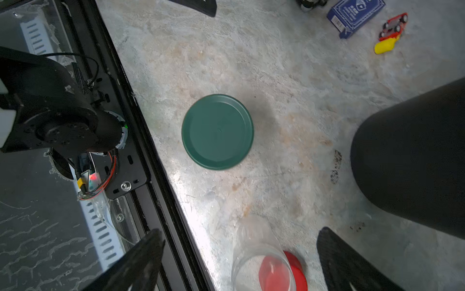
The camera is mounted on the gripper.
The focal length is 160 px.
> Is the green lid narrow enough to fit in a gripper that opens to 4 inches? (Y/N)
Y
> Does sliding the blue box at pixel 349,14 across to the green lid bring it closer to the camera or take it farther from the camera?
closer
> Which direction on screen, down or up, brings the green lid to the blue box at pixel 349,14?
up
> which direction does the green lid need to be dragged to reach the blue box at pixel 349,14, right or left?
right
